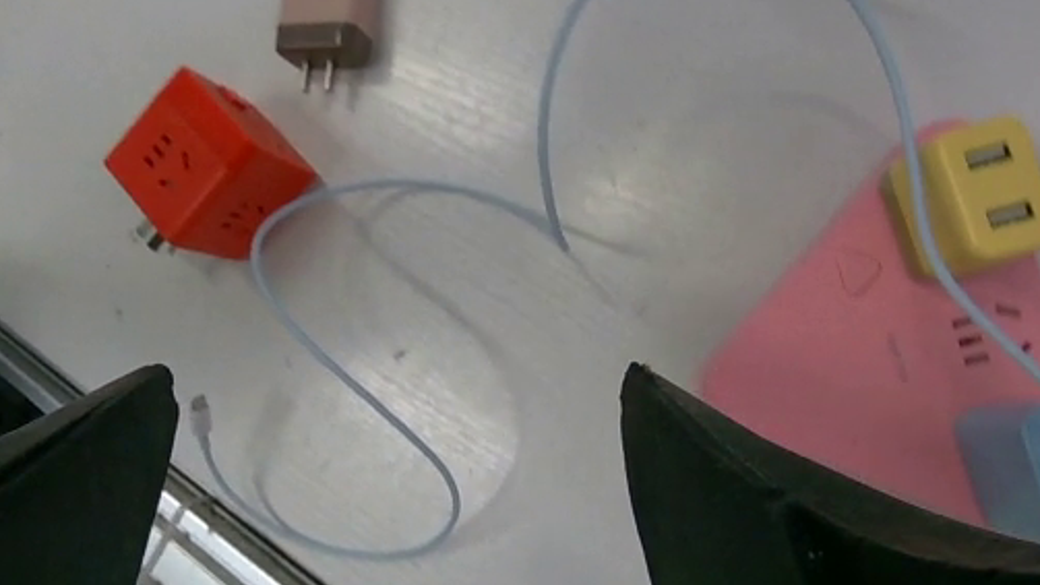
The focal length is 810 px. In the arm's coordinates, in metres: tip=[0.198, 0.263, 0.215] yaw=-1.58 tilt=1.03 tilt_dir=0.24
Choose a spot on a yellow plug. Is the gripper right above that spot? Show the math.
Yellow plug: at (987, 187)
Where the gripper would land: (595, 379)
Error right in the image ≈ 0.126 m
Error up in the image ≈ 0.056 m
Image right, in the arm's axes = (cos(yaw), sin(yaw)) = (cos(-1.58), sin(-1.58)) = (-0.009, -1.000)
Image up, in the arm's axes = (-sin(yaw), cos(yaw)) = (1.000, -0.009)
Move = error right × image right + error up × image up = 0.126 × (-0.009, -1.000) + 0.056 × (1.000, -0.009) = (0.055, -0.127) m
Target = tip + move = (0.198, 0.263) + (0.055, -0.127) = (0.253, 0.136) m
Distance to move = √(0.055² + (-0.127)²) = 0.138 m
Lined up (within 0.02 m)? 0.138 ≥ 0.02, so no
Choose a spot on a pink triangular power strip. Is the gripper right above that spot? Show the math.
Pink triangular power strip: at (857, 364)
Where the gripper would land: (595, 379)
Error right in the image ≈ 0.095 m
Error up in the image ≈ 0.006 m
Image right, in the arm's axes = (cos(yaw), sin(yaw)) = (cos(-1.58), sin(-1.58)) = (-0.009, -1.000)
Image up, in the arm's axes = (-sin(yaw), cos(yaw)) = (1.000, -0.009)
Move = error right × image right + error up × image up = 0.095 × (-0.009, -1.000) + 0.006 × (1.000, -0.009) = (0.005, -0.095) m
Target = tip + move = (0.198, 0.263) + (0.005, -0.095) = (0.203, 0.168) m
Distance to move = √(0.005² + (-0.095)²) = 0.095 m
Lined up (within 0.02 m)? 0.095 ≥ 0.02, so no
